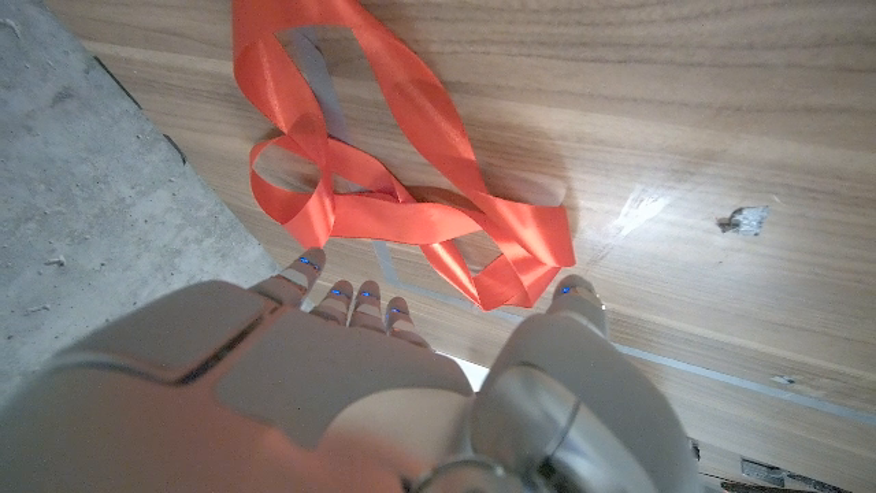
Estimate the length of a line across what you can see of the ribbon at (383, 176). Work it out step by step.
Real span ≈ 26.8 cm
Endpoints: (233, 26), (511, 304)
Span in pixels = √((511 − 233)² + (304 − 26)²) = 393 px
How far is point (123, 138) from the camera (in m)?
0.28
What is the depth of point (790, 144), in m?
0.14
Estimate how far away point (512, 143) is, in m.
0.18
